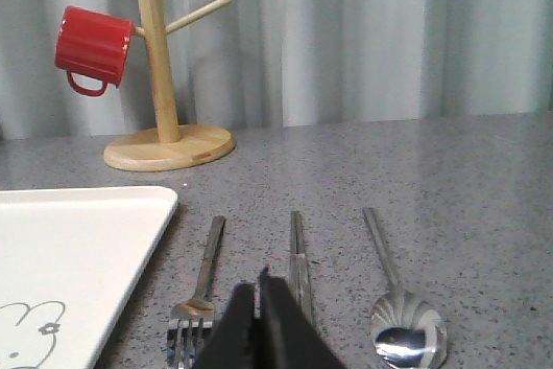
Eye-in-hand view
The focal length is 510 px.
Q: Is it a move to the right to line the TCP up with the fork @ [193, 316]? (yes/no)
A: no
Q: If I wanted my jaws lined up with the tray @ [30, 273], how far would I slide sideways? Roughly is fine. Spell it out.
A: fifteen centimetres to the left
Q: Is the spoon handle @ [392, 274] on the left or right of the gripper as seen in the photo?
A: right
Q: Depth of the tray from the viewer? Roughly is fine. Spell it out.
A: thirty-five centimetres
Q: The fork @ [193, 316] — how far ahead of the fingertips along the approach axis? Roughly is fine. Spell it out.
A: twelve centimetres
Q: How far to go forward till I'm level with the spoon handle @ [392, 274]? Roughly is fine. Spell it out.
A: eighteen centimetres
